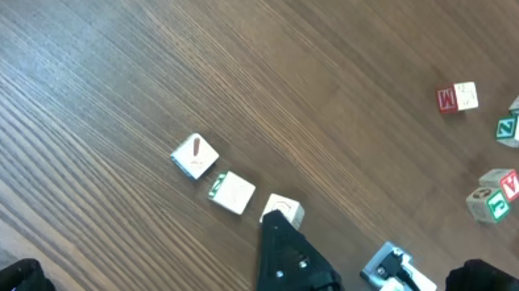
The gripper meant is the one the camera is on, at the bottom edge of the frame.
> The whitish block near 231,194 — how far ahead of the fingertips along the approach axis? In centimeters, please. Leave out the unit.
25.4
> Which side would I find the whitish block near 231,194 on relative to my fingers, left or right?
left
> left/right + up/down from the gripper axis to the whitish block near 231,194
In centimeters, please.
left by 2.3 / down by 15.2
